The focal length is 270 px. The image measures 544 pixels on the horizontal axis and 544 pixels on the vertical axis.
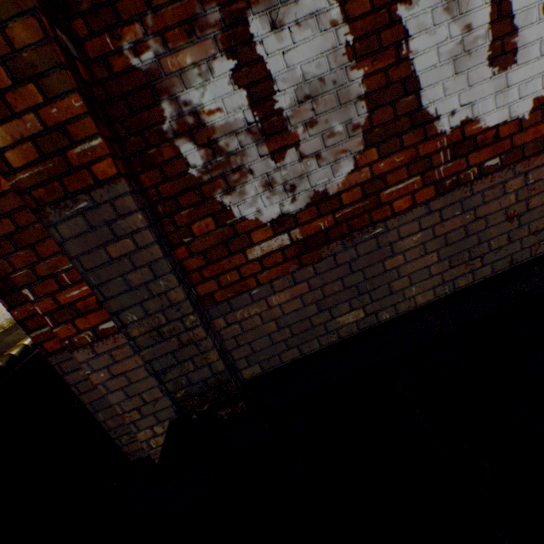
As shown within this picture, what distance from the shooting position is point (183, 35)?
1394 millimetres

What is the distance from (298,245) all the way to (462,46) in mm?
1475

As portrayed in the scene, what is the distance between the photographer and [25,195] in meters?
1.32

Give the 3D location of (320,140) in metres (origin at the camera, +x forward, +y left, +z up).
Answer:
(1.62, -0.29, 0.78)

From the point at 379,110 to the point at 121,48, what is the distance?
1.43 metres

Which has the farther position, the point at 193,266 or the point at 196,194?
the point at 193,266

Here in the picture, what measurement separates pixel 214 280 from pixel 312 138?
3.48 feet

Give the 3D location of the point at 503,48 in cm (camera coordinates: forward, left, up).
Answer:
(160, -136, 131)

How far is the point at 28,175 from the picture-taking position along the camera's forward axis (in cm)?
130

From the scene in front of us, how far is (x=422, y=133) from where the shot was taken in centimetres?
168

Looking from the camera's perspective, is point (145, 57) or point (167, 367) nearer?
point (145, 57)

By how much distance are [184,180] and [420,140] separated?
1.47 m

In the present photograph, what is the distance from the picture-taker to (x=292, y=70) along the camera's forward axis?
4.92 feet

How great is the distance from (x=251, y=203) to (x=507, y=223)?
5.99 ft

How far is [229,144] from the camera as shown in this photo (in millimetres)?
1567

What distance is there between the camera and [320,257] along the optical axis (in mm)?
1841

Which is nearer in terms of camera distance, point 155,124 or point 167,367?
point 155,124

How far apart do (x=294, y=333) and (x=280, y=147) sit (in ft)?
4.10

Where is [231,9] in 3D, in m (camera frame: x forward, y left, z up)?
(1.39, 0.21, 1.34)

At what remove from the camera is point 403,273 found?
1954mm

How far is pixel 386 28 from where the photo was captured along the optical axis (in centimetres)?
150
